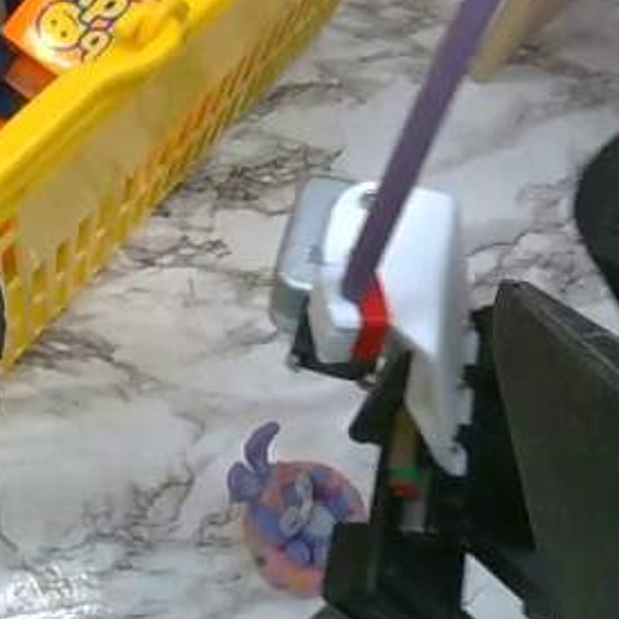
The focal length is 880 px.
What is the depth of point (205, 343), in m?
0.485
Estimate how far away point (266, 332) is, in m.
0.496
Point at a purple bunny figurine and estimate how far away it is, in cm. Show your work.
Location: (300, 498)
Edges: (256, 561), (315, 465)
Apparent size = √((315 − 256)² + (561 − 465)²) = 113 px
Real size ≈ 5.2 cm
Depth = focal length × real size / apparent size = 880 × 5.2 / 113 = 40.5 cm
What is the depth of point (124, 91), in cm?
27.8
